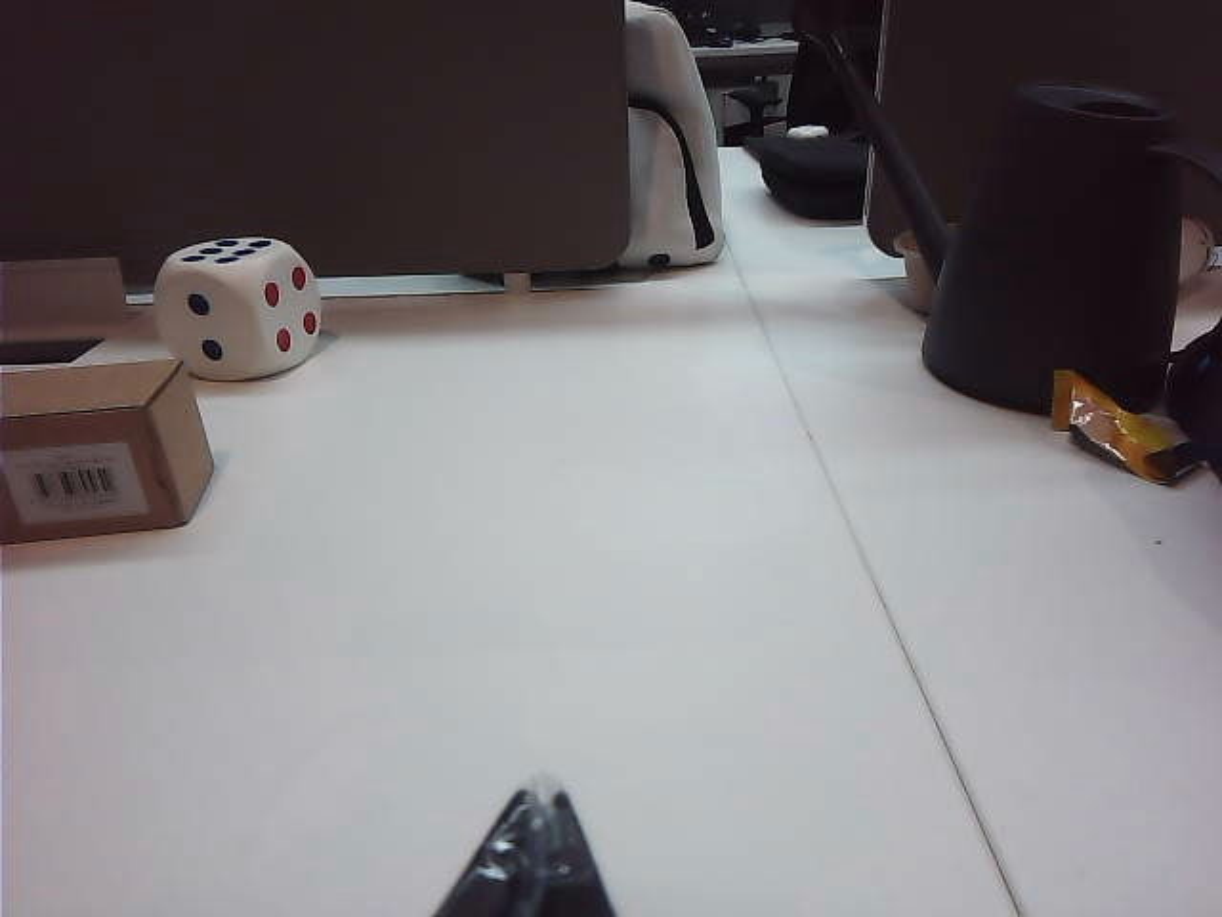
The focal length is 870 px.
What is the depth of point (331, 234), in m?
0.733
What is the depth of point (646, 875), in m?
0.261
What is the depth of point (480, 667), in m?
0.344
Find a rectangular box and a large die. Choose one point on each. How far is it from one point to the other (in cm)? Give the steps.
Rectangular box: pixel (104, 444), depth: about 41.7 cm
Large die: pixel (235, 300), depth: about 57.6 cm
Offset across the image: about 9.7 cm
Depth offset = 57.6 - 41.7 = 15.9 cm
Total distance = sqrt(offset across the image^2 + depth offset^2) = sqrt(9.7^2 + 15.9^2) = 18.6 cm
